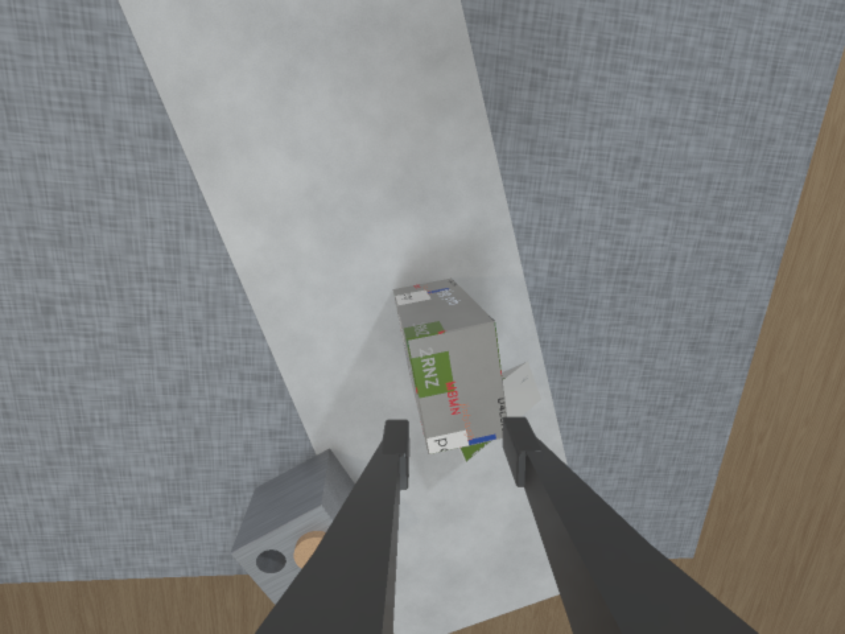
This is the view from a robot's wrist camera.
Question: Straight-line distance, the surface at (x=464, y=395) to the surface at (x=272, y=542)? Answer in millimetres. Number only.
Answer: 189

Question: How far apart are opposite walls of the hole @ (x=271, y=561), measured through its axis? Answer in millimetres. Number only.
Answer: 21

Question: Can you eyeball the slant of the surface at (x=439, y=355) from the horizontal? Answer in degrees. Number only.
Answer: 0

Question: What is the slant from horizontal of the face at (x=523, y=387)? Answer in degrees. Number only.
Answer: 25

